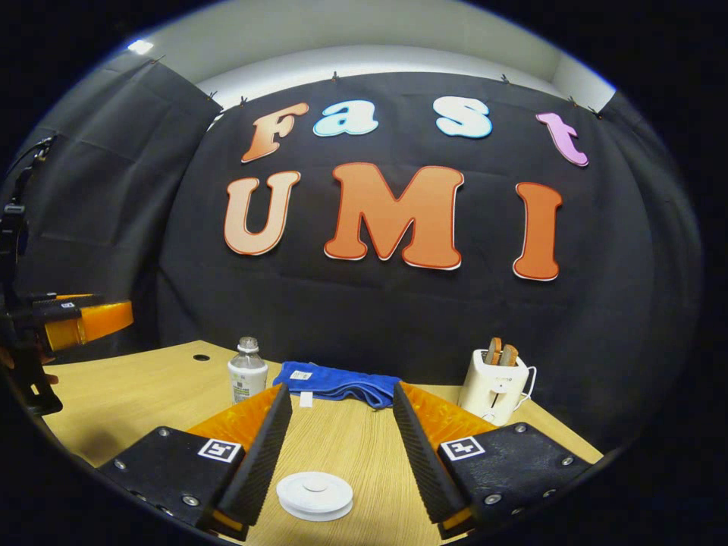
Operator: Pick the farther one: the wooden table seen at [155, 394] or the folded blue towel seen at [337, 383].
Robot: The folded blue towel
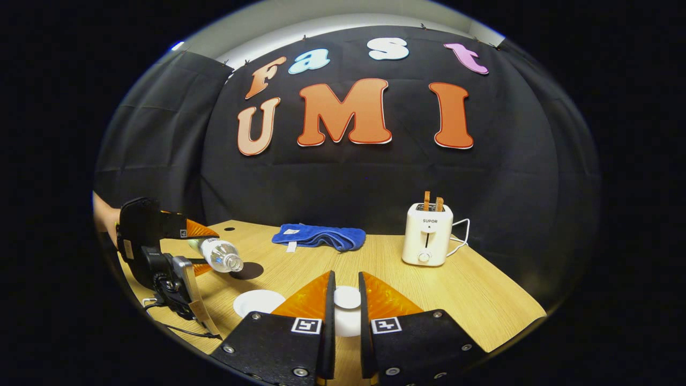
Operator: Pick the farther one: the point at [268, 98] or the toaster seen at [427, 235].
Robot: The point at [268, 98]
